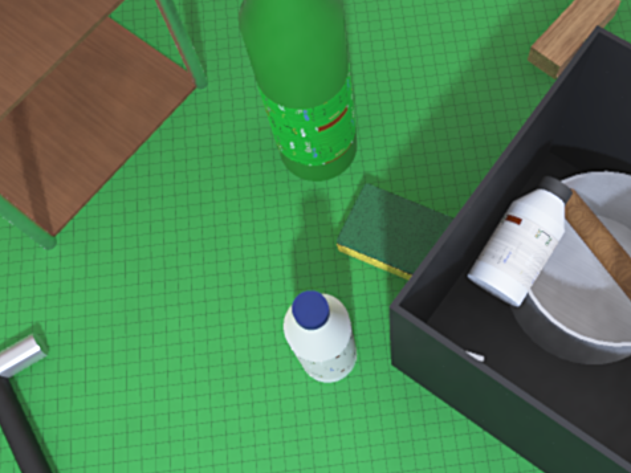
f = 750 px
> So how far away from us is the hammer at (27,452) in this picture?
~74.0 cm
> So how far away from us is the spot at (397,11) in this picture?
~90.8 cm
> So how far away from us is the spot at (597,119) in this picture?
~71.6 cm
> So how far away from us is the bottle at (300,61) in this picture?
~62.5 cm
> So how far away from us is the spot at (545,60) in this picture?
~84.1 cm
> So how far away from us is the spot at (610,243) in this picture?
~67.8 cm
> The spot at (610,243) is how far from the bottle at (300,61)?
~32.5 cm
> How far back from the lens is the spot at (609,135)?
~72.4 cm
